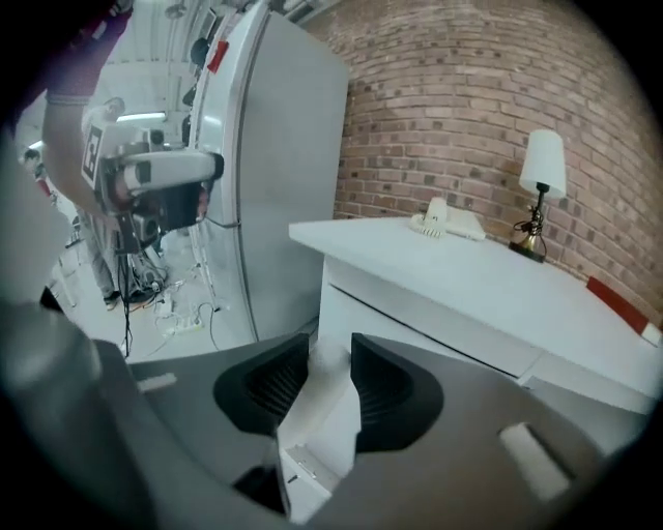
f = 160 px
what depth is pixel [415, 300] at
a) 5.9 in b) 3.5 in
a
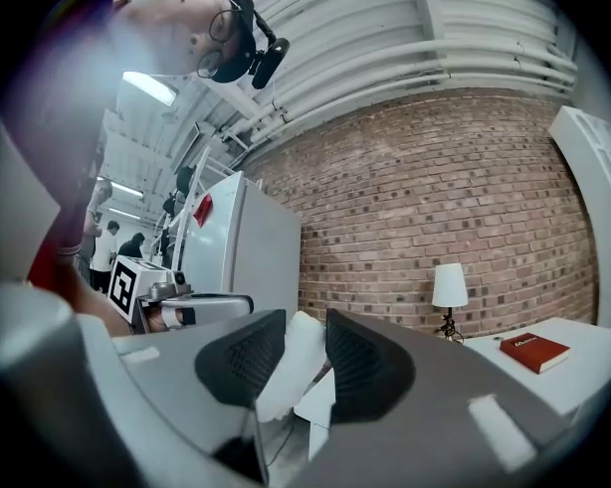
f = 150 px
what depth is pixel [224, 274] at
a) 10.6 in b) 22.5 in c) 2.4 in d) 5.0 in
b
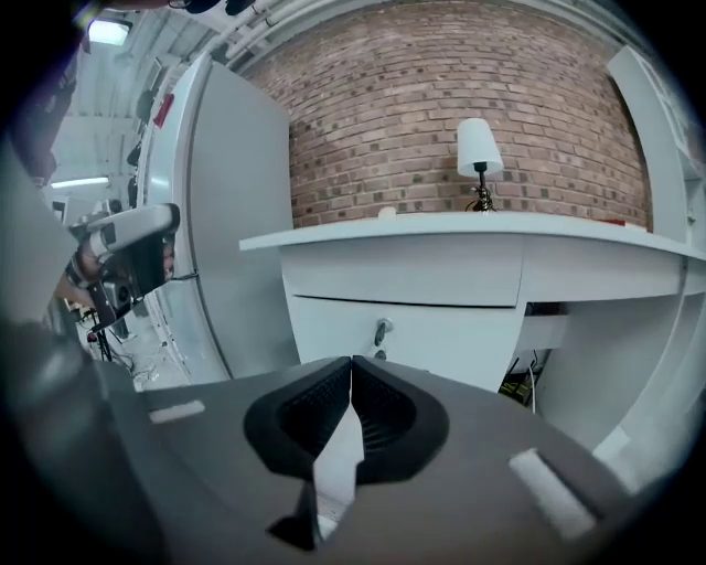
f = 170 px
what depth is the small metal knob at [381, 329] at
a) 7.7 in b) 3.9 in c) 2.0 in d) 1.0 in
a
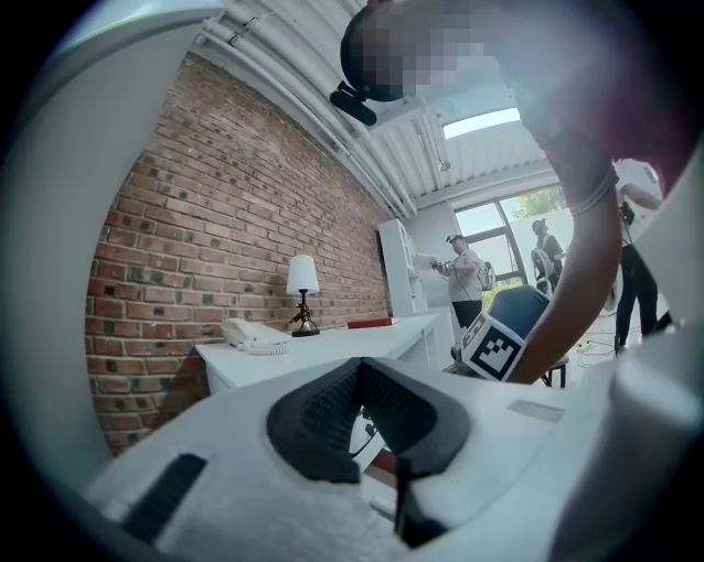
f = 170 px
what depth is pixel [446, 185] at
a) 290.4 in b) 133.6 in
b
